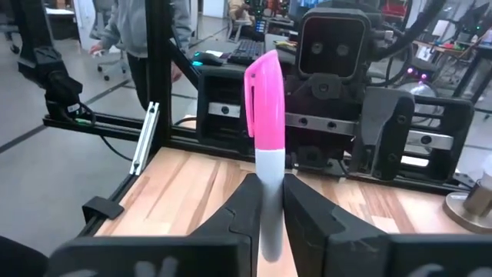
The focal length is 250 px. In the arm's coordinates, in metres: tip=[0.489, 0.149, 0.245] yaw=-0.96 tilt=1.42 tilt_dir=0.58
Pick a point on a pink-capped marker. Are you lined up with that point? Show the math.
Pink-capped marker: at (264, 115)
Where the gripper would land if lowered straight down: (271, 182)
Error right in the image ≈ -0.009 m
Error up in the image ≈ 0.006 m
Image right, in the arm's axes = (cos(yaw), sin(yaw)) = (cos(-0.96), sin(-0.96)) = (0.574, -0.819)
Image up, in the arm's axes = (-sin(yaw), cos(yaw)) = (0.819, 0.574)
Move = error right × image right + error up × image up = -0.009 × (0.574, -0.819) + 0.006 × (0.819, 0.574) = (0.000, 0.011) m
Target = tip + move = (0.489, 0.149) + (0.000, 0.011) = (0.489, 0.160) m
Length of the move = √(0.000² + 0.011²) = 0.011 m
Lined up (within 0.02 m)? 0.011 < 0.02, so yes
